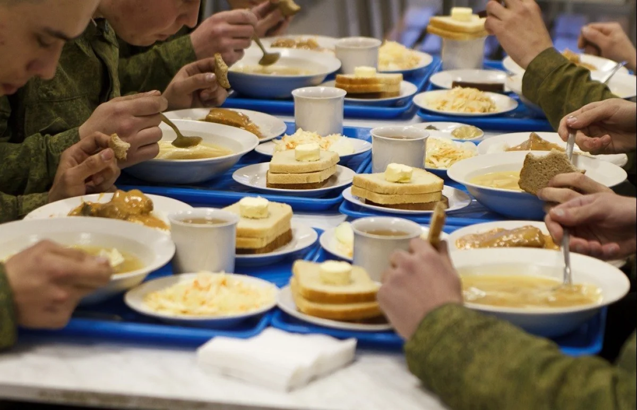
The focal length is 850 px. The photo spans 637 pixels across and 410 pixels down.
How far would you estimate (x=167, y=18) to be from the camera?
2.68 meters

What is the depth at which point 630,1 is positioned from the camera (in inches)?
255

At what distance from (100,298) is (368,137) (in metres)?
1.36

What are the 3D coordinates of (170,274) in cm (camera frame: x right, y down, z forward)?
(-31, 14, 176)

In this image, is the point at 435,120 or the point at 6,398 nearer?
the point at 6,398

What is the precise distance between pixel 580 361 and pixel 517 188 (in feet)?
3.00

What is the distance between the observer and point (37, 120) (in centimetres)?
246

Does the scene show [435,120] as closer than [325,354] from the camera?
No

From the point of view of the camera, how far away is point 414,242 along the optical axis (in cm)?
150

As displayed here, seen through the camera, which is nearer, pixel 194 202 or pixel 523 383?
pixel 523 383

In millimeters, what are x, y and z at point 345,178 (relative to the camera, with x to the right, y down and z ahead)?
(73, -72, 2307)

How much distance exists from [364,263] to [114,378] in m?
0.54

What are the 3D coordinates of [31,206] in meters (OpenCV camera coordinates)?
(-0.69, 0.00, 2.06)

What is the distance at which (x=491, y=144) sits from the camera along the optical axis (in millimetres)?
2584

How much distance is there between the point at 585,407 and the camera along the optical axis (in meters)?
1.23

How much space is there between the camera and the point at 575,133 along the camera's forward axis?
2305 mm

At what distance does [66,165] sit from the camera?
6.83ft

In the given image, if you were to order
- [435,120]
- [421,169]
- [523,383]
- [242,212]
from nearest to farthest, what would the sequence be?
[523,383]
[242,212]
[421,169]
[435,120]

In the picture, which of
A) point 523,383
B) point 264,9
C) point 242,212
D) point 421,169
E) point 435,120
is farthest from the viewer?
point 264,9

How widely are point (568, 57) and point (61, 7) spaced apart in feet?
7.79

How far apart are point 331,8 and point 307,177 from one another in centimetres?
548

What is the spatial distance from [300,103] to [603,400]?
164cm

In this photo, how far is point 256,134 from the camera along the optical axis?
267 cm
